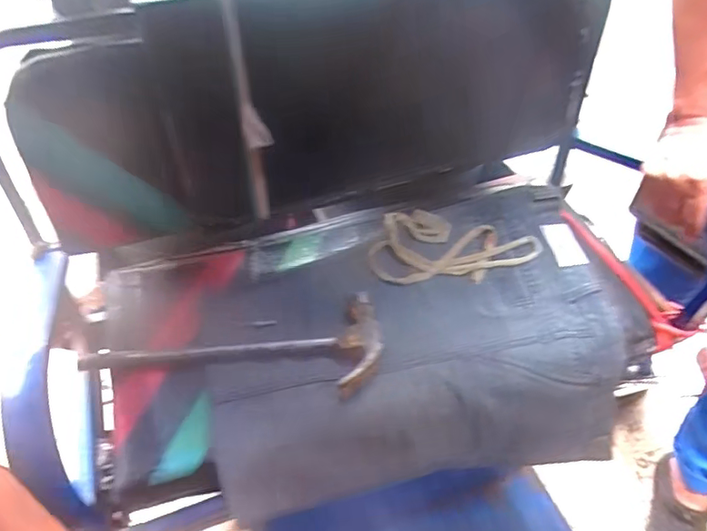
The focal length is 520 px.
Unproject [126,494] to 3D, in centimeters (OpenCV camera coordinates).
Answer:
(-22.6, 22.8, 51.4)

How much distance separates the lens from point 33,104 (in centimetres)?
50.4

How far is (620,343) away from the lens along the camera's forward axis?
65.6cm

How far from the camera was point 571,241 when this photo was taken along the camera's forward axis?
74.4 centimetres

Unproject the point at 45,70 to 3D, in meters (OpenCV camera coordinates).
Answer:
(-0.305, -0.193, 0.495)

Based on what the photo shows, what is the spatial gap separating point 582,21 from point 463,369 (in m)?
0.453

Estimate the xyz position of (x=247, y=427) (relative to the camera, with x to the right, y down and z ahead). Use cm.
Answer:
(-11.3, 17.3, 55.4)

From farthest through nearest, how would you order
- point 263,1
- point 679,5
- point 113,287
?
point 113,287, point 679,5, point 263,1

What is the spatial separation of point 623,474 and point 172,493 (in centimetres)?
105.7

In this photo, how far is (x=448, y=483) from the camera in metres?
0.841

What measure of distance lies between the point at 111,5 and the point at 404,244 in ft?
1.466

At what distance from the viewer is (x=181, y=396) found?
589mm

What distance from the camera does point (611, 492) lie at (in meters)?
1.151

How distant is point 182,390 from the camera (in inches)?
23.14

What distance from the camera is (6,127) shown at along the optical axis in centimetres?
50.6

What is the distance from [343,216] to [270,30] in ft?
1.055

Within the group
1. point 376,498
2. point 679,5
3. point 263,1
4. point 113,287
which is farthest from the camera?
point 376,498

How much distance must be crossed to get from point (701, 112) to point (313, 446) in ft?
1.911

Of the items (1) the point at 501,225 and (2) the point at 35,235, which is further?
(1) the point at 501,225

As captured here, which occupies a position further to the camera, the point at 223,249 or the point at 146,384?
the point at 223,249

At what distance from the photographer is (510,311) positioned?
2.237ft

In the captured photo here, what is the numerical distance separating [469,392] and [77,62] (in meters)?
0.541

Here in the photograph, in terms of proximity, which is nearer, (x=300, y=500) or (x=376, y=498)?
(x=300, y=500)
